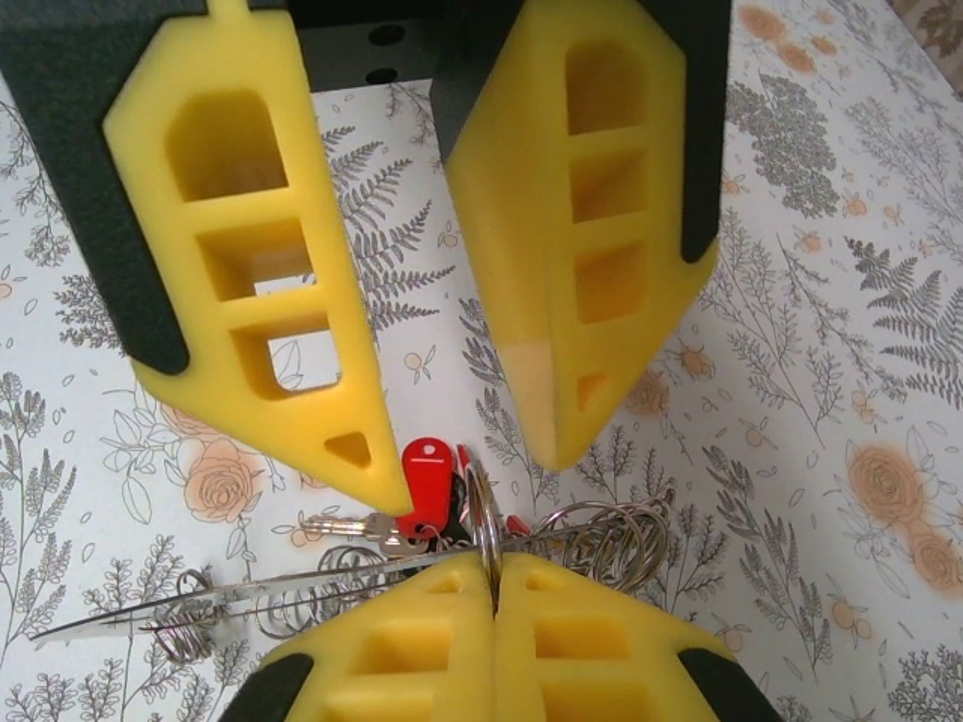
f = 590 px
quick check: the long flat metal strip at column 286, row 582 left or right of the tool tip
left
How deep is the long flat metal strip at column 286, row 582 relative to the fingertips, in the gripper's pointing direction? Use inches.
4.0
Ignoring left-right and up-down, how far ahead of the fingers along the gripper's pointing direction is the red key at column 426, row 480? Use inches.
4.9
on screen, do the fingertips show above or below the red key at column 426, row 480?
below
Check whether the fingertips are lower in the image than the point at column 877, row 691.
no
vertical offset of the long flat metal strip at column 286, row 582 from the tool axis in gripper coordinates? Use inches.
4.1 down
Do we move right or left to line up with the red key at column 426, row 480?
left
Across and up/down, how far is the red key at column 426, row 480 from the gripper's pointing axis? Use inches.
1.0 left / 2.9 down
